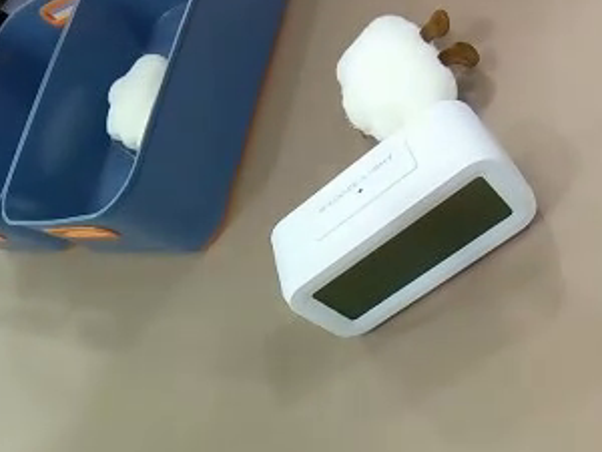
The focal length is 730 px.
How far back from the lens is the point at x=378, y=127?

Estimated at 44.5 centimetres.

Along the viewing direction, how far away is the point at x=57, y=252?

Its depth is about 70.2 centimetres.

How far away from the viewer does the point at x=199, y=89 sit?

52.2 centimetres from the camera.

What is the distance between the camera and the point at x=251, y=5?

The point at x=251, y=5 sits about 56.8 centimetres away.

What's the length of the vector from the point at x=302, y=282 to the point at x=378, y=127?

Estimated: 12.2 centimetres.

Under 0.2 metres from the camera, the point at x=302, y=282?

Nope

